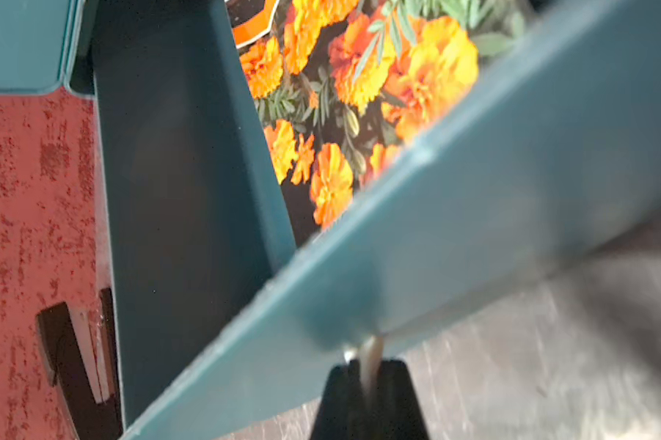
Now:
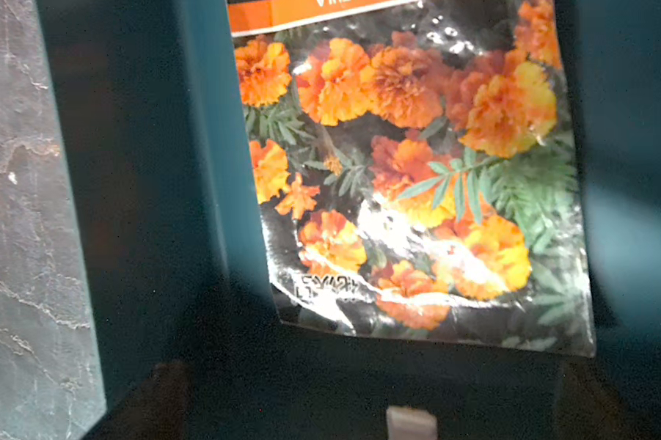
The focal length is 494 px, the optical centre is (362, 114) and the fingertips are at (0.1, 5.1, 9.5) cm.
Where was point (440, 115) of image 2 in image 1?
out of view
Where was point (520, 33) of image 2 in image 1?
out of view
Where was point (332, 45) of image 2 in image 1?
[294, 1]
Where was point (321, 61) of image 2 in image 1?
[292, 22]
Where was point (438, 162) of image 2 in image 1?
[374, 21]
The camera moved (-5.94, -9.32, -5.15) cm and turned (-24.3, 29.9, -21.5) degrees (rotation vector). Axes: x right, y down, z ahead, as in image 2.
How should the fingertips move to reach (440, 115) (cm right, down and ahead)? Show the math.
Same point in image 1: out of view, so can't triangulate
Depth by eye ≈ 15.3 cm
Right of the camera = (x - centre x) * depth / focal length = (440 - 362) * 15.3 / 494 = 2.4 cm
Down from the camera = (y - centre y) * depth / focal length = (115 - 114) * 15.3 / 494 = 0.0 cm
Offset = (right, down, depth) - fingertips = (2.4, 0.0, 15.3) - (0.1, 5.1, 9.5) = (2.3, -5.1, 5.8) cm
Between the fingers? no
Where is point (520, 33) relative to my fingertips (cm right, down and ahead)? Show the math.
Same point in image 1: out of view, so can't triangulate
Depth by eye ≈ 14.2 cm
Right of the camera = (x - centre x) * depth / focal length = (520 - 362) * 14.2 / 494 = 4.5 cm
Down from the camera = (y - centre y) * depth / focal length = (33 - 114) * 14.2 / 494 = -2.3 cm
Offset = (right, down, depth) - fingertips = (4.5, -2.3, 14.2) - (0.1, 5.1, 9.5) = (4.4, -7.4, 4.7) cm
Between the fingers? no
